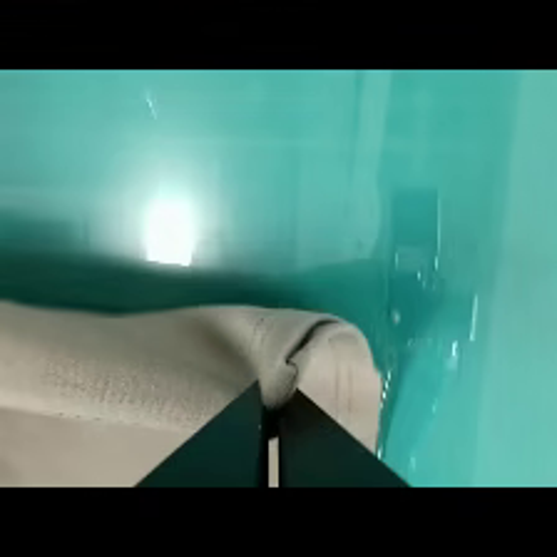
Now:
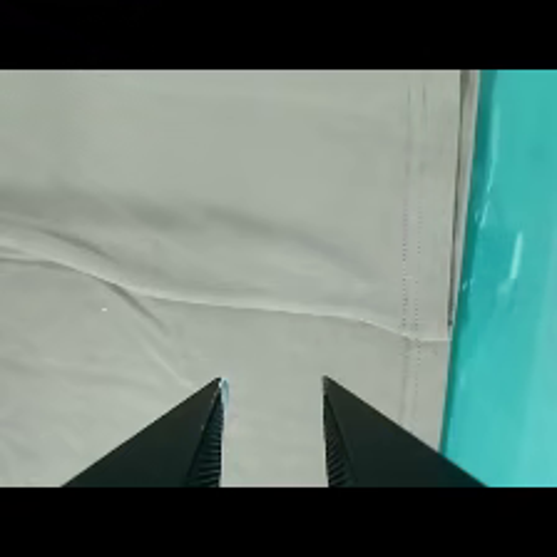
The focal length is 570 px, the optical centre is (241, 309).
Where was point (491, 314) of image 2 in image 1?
out of view
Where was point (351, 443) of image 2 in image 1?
on the gripper
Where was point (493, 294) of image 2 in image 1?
out of view
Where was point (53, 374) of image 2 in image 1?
out of view
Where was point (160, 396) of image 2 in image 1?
out of view
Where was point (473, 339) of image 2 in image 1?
out of view
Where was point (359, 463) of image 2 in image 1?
on the gripper
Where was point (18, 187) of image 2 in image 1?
out of view
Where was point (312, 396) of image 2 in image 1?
out of view
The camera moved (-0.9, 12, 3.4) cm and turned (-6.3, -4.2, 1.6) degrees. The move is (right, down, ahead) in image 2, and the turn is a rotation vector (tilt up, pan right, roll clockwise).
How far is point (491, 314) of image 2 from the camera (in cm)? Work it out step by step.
Match in image 1: out of view, so can't triangulate
Estimated depth ≈ 29.9 cm
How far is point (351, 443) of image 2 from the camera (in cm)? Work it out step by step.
Match in image 1: it moves with the camera, so can't triangulate
Estimated depth ≈ 12.4 cm
